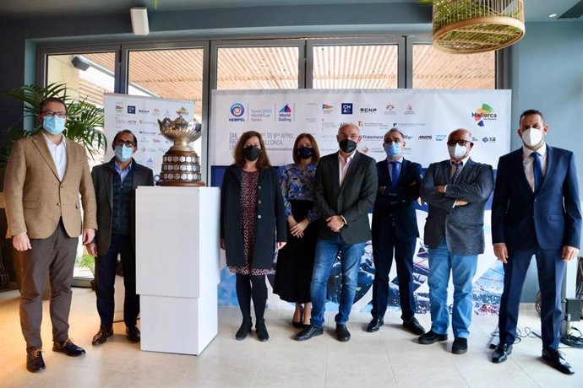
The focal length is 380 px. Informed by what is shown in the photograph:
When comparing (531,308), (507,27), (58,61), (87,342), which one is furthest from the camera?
(58,61)

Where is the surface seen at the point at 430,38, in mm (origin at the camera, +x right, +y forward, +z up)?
(1475, 3998, 1655)

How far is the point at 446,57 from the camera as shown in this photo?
404 cm

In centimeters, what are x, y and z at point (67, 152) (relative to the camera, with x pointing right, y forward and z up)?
(-153, 257, 29)

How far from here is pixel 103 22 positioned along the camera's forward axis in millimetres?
4219

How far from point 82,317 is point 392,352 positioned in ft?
8.86

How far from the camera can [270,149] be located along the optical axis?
3840mm

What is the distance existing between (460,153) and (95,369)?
113 inches

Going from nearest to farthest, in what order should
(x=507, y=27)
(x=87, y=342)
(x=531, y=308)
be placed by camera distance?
(x=507, y=27), (x=87, y=342), (x=531, y=308)

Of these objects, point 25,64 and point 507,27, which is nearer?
point 507,27

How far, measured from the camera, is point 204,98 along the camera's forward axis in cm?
420

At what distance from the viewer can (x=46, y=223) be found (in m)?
2.40

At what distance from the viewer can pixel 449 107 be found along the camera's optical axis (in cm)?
370

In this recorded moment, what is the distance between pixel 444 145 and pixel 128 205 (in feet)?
9.52

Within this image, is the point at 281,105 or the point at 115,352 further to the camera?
the point at 281,105

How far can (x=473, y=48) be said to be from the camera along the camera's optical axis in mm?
2650

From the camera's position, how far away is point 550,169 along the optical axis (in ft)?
8.14

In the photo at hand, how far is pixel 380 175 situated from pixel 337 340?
1.36m

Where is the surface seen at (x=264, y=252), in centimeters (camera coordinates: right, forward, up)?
(-20, 276, -43)

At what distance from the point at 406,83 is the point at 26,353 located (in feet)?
13.3

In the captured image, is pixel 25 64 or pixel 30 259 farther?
pixel 25 64

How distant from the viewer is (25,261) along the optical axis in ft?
7.90

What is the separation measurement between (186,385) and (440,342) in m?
1.89
